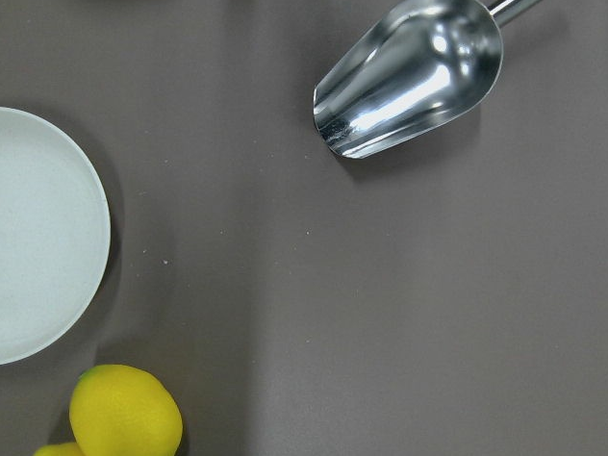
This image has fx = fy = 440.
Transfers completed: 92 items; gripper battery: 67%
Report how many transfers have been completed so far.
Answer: 92 items have been transferred so far.
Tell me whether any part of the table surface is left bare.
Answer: Yes, much of it is bare.
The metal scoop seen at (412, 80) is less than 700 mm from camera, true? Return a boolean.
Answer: true
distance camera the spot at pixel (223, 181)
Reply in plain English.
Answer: From the look of it, the spot at pixel (223, 181) is 367 mm from the camera.
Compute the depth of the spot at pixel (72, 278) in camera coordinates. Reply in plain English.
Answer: The spot at pixel (72, 278) appears at a camera distance of 361 mm.
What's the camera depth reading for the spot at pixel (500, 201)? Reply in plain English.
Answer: In camera coordinates, the spot at pixel (500, 201) has a depth of 361 mm.
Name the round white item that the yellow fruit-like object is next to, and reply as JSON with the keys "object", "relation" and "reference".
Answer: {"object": "yellow fruit-like object", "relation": "next to", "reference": "white plate"}
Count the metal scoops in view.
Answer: There is one metal scoop.
